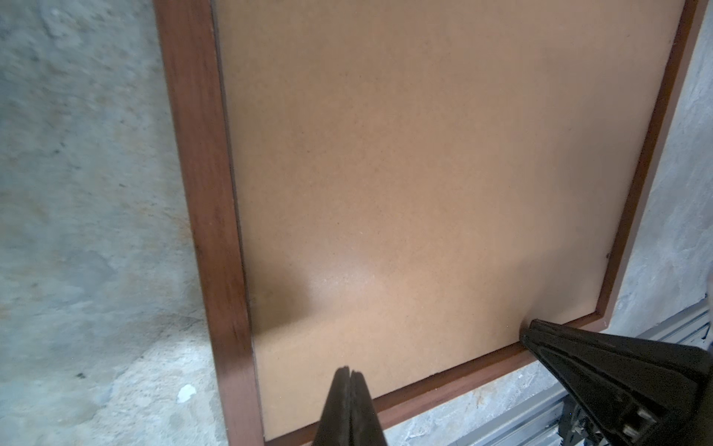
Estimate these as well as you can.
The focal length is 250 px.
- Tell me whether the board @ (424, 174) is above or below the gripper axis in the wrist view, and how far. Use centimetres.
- 5.7 centimeters up
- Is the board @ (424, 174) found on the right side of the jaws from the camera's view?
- yes
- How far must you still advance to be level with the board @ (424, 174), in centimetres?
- about 6.2 centimeters
